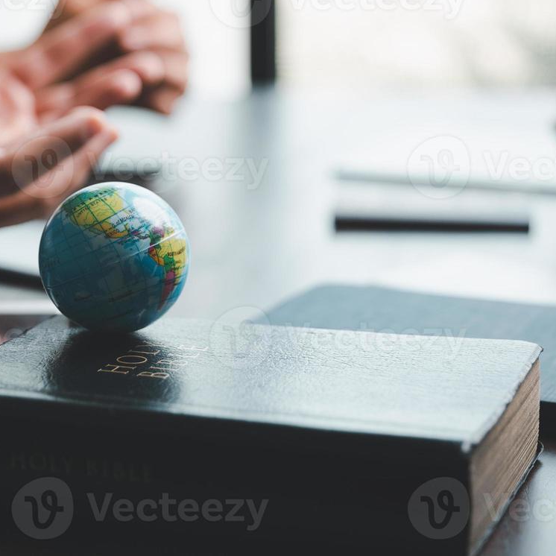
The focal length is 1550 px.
Question: Find out if the small globe at pixel column 114, row 257 is farther than 490 mm from the camera
Answer yes or no.
Answer: yes

Question: Tell me which of the spot at column 445, row 218 and the spot at column 314, row 395 sits nearer to the lens.
Answer: the spot at column 314, row 395

Question: So how far is the small globe at pixel column 114, row 257 from the spot at column 445, row 218?
Answer: approx. 419 mm

Question: If you stretched a string from the spot at column 314, row 395 straight to the spot at column 298, row 402, how long would it be?
Answer: approx. 8 mm

Question: Need depth of the spot at column 298, row 402 from the camera.
Answer: approx. 557 mm

Question: What's the distance from my viewpoint to the spot at column 110, row 442?
Answer: approx. 563 mm

